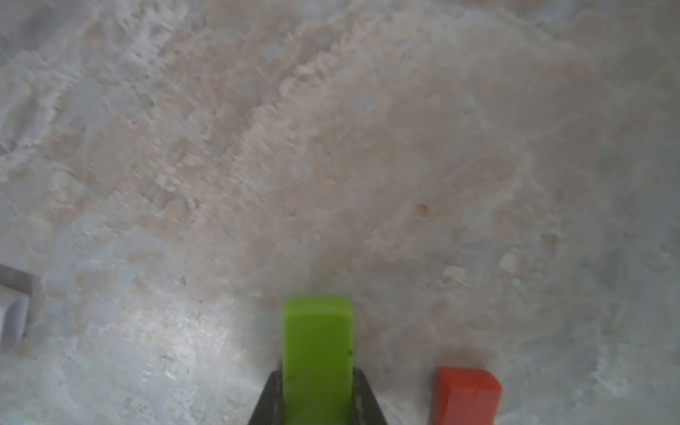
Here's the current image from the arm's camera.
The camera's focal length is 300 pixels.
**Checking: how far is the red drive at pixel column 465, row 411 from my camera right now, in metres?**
Approximately 0.09 m.

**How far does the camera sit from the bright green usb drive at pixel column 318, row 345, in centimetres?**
Approximately 8 cm.

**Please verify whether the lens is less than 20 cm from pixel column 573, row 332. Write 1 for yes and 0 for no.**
1

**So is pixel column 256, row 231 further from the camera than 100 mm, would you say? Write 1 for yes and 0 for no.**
0

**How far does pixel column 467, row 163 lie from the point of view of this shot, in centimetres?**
Approximately 9 cm.

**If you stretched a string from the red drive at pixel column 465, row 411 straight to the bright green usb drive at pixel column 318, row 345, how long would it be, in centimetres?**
Approximately 5 cm.

